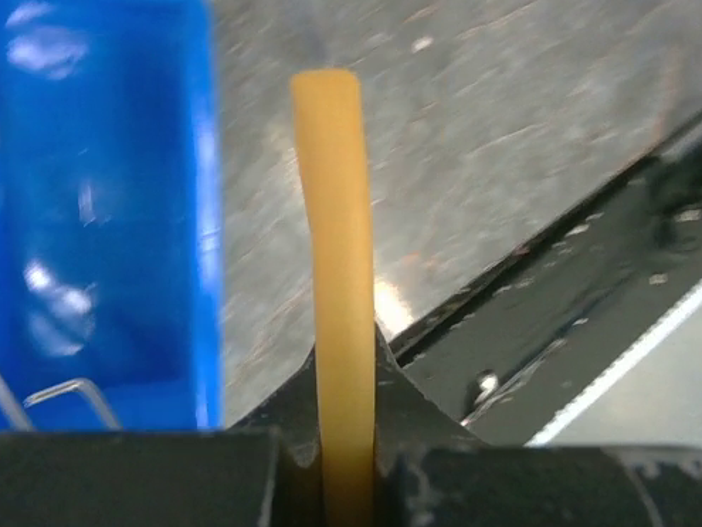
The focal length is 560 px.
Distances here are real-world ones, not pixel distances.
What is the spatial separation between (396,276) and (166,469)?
0.322 meters

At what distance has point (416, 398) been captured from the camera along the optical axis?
0.293ft

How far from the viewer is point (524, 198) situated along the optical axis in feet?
1.241

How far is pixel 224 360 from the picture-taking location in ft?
1.059

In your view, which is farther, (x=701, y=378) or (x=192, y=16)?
(x=701, y=378)

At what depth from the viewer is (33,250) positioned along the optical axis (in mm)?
274

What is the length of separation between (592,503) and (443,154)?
1.091ft

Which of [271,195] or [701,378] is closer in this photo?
[271,195]

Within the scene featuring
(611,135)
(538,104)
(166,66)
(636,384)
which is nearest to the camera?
(166,66)

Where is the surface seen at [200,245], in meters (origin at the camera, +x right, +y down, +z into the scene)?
(-0.060, -0.007, 0.224)

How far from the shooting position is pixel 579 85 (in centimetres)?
38.0

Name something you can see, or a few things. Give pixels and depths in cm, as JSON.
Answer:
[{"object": "tan rubber tube", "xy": [333, 242], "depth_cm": 6.6}]

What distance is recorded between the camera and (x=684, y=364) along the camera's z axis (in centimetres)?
46.0

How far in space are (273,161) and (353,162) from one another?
0.835ft

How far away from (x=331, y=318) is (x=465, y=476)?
0.036 m

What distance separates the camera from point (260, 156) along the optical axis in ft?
1.019

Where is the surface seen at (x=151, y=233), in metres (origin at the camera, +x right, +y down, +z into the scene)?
(-0.105, -0.016, 0.292)

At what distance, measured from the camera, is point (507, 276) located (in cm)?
38.4
